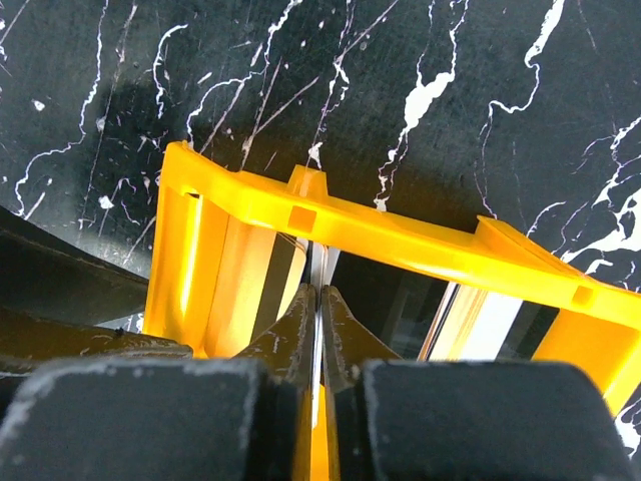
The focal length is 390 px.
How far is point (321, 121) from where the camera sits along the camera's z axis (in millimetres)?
175

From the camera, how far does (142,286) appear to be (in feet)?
0.553

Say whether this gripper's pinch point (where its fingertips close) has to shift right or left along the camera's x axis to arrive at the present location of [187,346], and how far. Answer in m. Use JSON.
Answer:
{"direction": "left", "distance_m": 0.054}

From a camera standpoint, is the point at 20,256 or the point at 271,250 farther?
the point at 271,250

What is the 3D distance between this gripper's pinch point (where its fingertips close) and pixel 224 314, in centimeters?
5.5

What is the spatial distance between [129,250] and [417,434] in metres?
0.190

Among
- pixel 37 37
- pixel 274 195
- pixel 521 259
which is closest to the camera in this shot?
pixel 274 195

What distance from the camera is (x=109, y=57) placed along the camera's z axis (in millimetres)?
165

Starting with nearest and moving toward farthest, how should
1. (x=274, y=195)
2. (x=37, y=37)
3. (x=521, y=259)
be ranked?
(x=274, y=195) → (x=521, y=259) → (x=37, y=37)

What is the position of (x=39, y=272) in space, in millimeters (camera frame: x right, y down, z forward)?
(-96, 9, 131)

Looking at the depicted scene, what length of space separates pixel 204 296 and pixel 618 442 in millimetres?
157

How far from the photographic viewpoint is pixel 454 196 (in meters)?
0.187

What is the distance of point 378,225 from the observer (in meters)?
0.111

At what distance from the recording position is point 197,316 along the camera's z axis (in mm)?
168

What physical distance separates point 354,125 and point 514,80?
0.073m

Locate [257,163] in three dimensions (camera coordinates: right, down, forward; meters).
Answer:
(-0.031, -0.037, 0.181)

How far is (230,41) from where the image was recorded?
164 mm

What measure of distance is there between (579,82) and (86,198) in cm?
23.1

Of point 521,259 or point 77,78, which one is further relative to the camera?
point 77,78

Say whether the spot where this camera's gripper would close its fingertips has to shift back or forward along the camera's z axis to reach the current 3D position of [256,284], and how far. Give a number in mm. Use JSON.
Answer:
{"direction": "forward", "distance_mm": 26}

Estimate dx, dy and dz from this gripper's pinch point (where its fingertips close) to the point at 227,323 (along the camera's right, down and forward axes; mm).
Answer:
(-43, 17, 31)

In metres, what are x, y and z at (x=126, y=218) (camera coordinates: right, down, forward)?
(-0.096, -0.012, 0.188)

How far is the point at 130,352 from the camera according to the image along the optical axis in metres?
0.125

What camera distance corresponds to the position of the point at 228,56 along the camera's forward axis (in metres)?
0.166

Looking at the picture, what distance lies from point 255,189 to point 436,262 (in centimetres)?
5.5

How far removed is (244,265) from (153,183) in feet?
0.195
